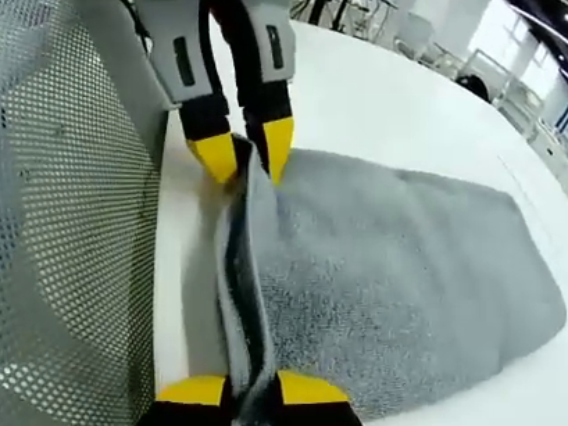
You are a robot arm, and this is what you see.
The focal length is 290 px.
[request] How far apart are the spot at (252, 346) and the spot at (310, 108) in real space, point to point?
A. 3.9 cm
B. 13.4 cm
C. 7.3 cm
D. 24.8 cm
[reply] D.
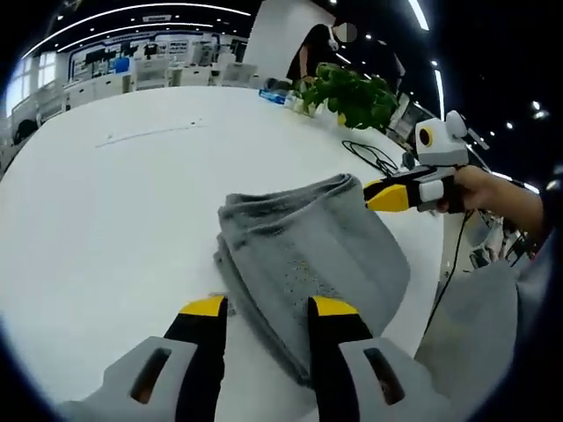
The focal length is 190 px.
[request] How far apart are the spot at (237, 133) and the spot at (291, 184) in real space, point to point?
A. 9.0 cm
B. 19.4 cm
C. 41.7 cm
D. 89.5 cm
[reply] B.
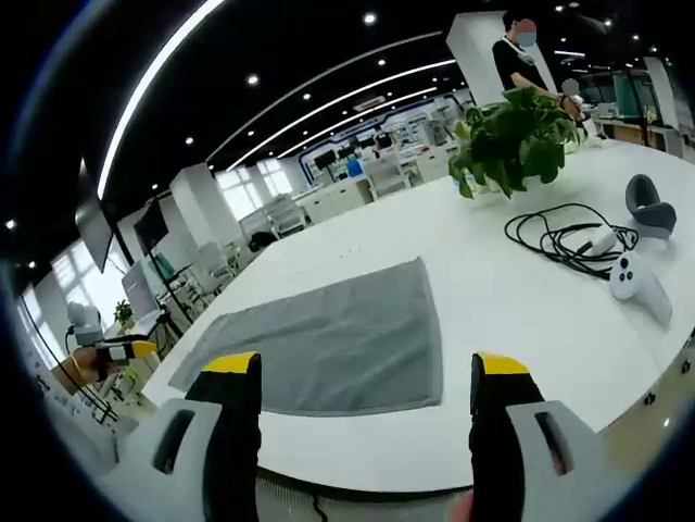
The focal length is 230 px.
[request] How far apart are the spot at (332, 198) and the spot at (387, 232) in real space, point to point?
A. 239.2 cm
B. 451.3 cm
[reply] A.
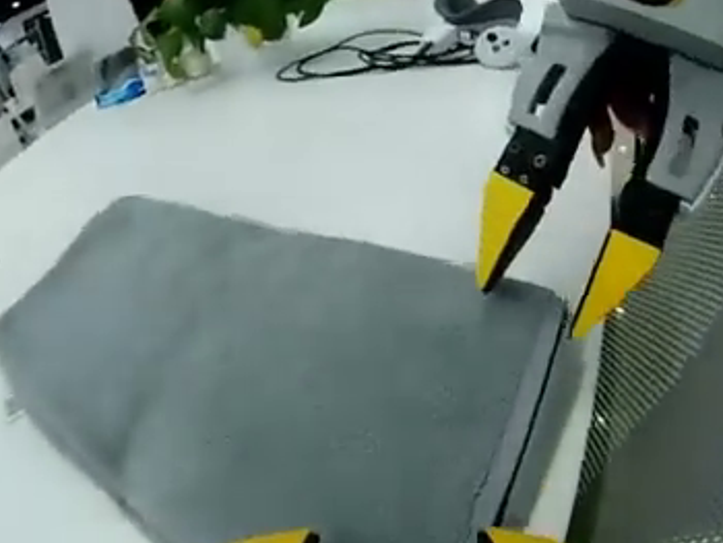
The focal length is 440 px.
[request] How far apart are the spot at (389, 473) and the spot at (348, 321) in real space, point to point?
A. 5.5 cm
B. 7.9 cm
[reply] B.
